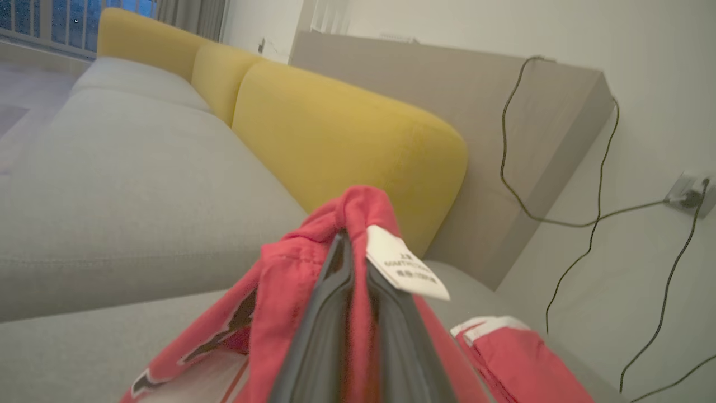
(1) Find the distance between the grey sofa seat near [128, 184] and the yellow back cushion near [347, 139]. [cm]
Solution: 44.0 cm or so.
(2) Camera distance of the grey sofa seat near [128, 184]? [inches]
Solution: Close to 19.0 in.
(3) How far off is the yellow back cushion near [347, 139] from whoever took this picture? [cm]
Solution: 65.4 cm.
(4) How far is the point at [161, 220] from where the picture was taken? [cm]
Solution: About 44.2 cm from the camera.
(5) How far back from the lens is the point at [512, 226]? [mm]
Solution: About 643 mm from the camera.
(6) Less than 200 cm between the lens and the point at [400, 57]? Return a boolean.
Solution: true
